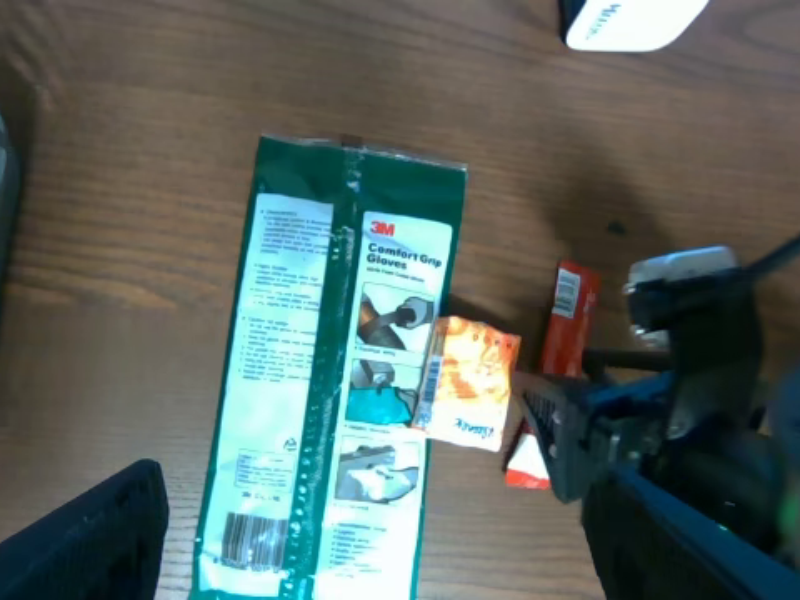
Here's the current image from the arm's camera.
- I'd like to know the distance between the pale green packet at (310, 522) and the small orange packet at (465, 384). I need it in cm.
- approximately 12.4 cm
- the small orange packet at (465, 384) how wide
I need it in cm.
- approximately 5.5 cm
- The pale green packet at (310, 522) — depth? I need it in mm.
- approximately 322 mm
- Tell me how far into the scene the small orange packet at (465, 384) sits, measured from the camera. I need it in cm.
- approximately 32.9 cm
